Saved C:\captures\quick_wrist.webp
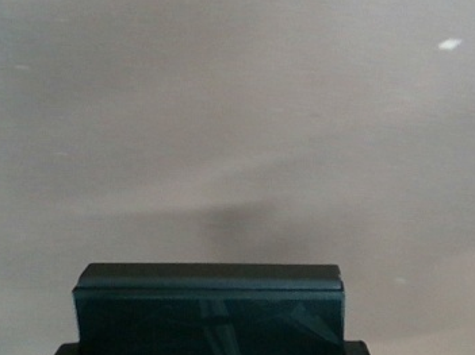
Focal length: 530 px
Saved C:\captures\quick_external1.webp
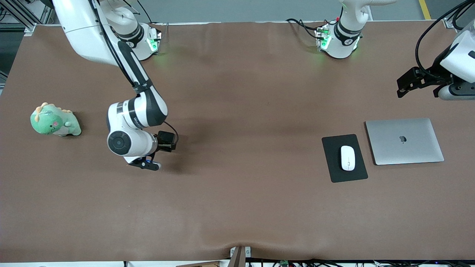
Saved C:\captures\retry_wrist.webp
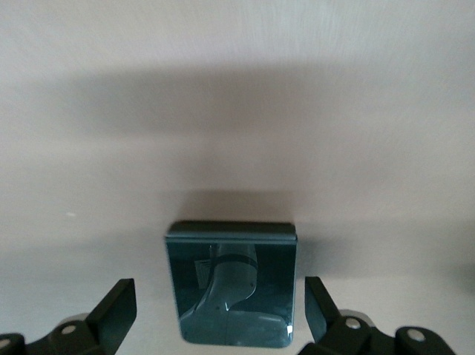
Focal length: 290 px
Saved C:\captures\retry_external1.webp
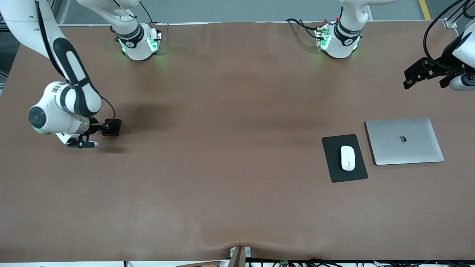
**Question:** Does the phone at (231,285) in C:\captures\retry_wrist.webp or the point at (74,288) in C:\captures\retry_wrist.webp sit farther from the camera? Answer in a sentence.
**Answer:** The point at (74,288) in C:\captures\retry_wrist.webp, it's more distant.

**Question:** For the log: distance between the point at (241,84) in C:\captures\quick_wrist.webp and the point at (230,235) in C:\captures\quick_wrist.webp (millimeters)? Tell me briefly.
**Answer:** Estimated: 60 millimetres.

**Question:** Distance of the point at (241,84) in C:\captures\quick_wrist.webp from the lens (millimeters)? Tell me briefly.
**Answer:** Roughly 179 millimetres from the viewpoint.

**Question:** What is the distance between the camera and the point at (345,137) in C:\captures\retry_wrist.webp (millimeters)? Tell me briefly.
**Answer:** 139 millimetres or so.

